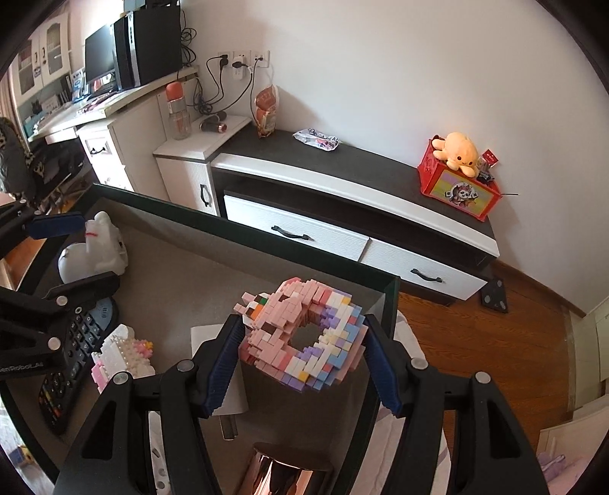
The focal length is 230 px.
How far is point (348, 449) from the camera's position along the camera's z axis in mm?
87

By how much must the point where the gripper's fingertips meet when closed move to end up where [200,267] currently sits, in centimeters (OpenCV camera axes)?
(-8.2, -3.1, 4.9)

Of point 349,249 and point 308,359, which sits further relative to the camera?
point 349,249

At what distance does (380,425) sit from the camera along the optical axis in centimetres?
12.3

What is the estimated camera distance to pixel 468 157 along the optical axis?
23.98 inches

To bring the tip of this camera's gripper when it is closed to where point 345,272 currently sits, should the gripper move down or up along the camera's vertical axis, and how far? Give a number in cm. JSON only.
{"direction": "up", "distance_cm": 2.9}

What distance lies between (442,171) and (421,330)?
67.8 centimetres

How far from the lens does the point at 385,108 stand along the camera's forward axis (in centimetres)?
75.6

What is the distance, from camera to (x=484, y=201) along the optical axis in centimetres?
69.6

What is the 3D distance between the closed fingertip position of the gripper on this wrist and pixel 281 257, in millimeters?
45

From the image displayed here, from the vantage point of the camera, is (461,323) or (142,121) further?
(461,323)

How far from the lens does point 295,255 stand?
0.14 m

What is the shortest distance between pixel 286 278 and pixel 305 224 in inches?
28.67

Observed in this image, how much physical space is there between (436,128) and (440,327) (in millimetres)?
885

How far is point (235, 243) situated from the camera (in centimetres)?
15.3

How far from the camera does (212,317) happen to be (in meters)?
0.16

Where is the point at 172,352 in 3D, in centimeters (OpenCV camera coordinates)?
(-8.9, 6.4, 13.9)

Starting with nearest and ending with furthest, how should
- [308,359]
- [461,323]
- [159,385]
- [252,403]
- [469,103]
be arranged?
[159,385]
[308,359]
[252,403]
[469,103]
[461,323]

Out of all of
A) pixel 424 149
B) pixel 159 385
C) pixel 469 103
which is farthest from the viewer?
pixel 424 149

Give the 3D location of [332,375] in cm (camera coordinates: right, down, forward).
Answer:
(1.3, 4.6, 8.6)

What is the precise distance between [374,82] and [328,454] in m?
1.03

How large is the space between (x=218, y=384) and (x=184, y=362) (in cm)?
1.5

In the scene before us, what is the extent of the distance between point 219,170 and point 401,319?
2.687ft

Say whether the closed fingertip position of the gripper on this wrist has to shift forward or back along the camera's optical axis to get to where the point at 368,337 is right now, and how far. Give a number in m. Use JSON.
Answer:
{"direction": "back", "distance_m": 0.030}

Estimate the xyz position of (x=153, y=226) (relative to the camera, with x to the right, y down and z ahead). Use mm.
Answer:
(-126, -29, 173)

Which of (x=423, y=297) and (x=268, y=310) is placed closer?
(x=268, y=310)

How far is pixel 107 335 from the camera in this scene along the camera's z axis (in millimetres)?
123
